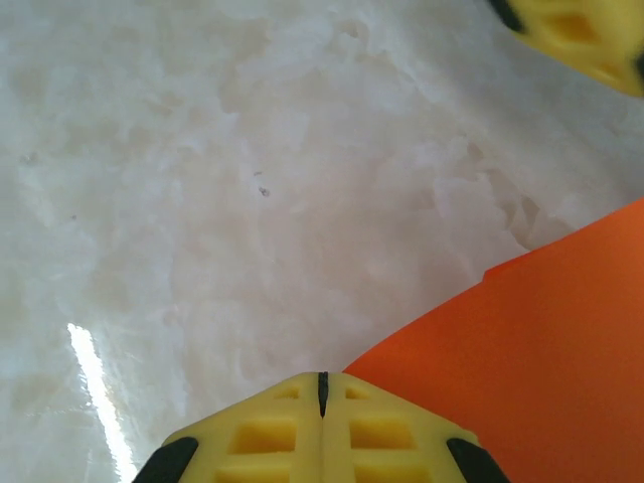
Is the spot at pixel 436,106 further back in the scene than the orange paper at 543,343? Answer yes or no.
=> Yes
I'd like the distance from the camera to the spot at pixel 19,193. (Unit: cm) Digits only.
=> 17.0
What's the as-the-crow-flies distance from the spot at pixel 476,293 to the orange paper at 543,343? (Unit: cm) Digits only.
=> 3.1
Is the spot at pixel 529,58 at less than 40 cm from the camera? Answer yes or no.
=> Yes
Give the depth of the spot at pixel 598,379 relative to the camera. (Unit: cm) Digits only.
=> 14.7
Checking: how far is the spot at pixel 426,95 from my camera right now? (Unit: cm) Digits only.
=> 20.1
